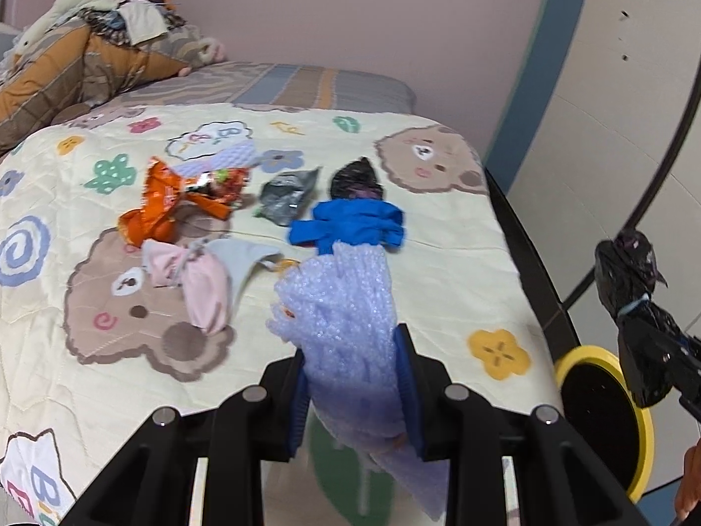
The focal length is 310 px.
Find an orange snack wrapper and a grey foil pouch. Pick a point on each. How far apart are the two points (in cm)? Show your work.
Orange snack wrapper: pixel (164, 201), depth: about 27.4 cm
Grey foil pouch: pixel (285, 194), depth: about 32.2 cm
Difference in the image plane: about 12.6 cm
Depth difference = 32.2 - 27.4 = 4.8 cm
Straight-line distance = sqrt(difference in the image plane^2 + depth difference^2) = sqrt(12.6^2 + 4.8^2) = 13.5 cm
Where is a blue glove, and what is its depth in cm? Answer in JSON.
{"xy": [353, 224], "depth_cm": 29.5}
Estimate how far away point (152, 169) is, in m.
0.260
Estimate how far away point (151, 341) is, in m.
0.193
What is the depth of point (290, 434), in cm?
6.7
